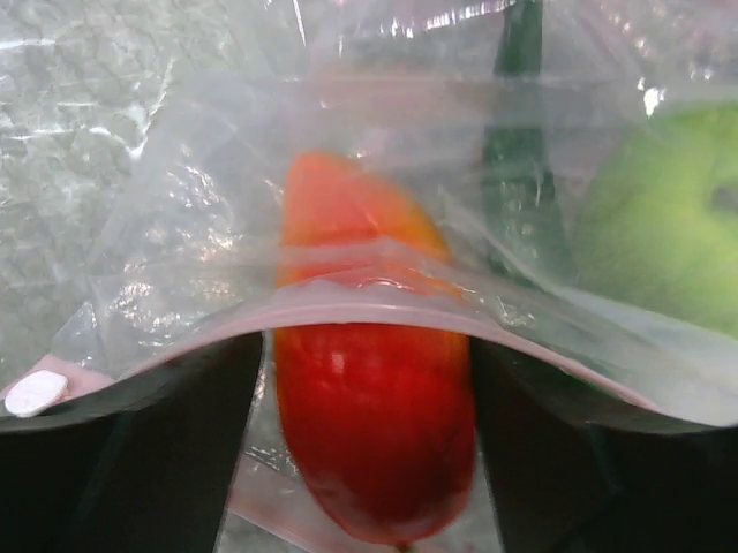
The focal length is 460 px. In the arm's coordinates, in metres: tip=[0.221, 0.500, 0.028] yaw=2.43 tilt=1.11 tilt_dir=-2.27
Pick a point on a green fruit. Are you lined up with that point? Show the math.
Green fruit: pixel (654, 244)
Spot straight below the gripper: (361, 330)
Gap right in the image ≈ 0.103 m
Gap up in the image ≈ 0.031 m
Image right, in the arm's axes = (cos(yaw), sin(yaw)) = (cos(2.43), sin(2.43)) = (-0.757, 0.653)
Image up, in the arm's axes = (-sin(yaw), cos(yaw)) = (-0.653, -0.757)
Move = gap right × image right + gap up × image up = 0.103 × (-0.757, 0.653) + 0.031 × (-0.653, -0.757) = (-0.098, 0.044) m
New position = tip + move = (0.221, 0.500) + (-0.098, 0.044) = (0.123, 0.544) m
Distance to move = √((-0.098)² + 0.044²) = 0.107 m
Lined up (within 0.02 m)? 0.107 ≥ 0.02, so no
